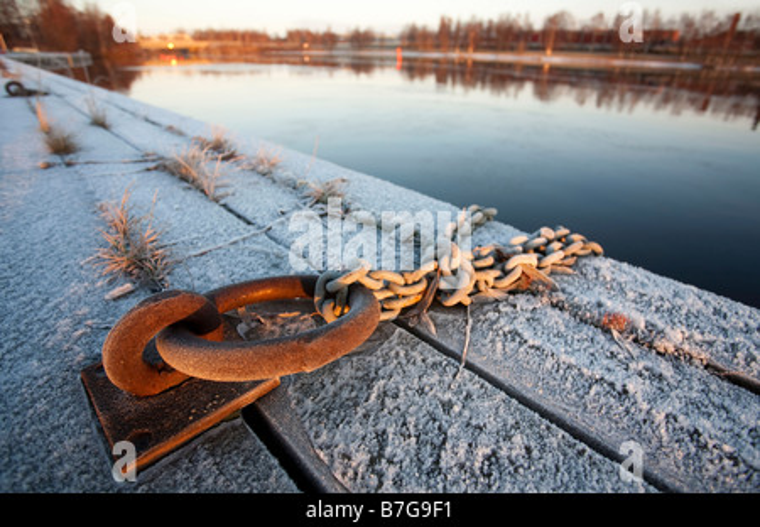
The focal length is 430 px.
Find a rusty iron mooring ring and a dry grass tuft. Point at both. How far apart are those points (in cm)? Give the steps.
Rusty iron mooring ring: at (218, 357), depth ≈ 32.6 cm
Dry grass tuft: at (132, 245), depth ≈ 60.0 cm
Gap across the image ≈ 24.0 cm
Depth gap = 60.0 - 32.6 = 27.4 cm
Total distance = √(gap across the image² + depth gap²) = √(24.0² + 27.4²) = 36.4 cm
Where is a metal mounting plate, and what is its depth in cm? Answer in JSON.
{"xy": [164, 411], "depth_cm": 36.7}
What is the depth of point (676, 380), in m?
0.420
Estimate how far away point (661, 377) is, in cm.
42.4
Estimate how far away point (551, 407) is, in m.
0.394
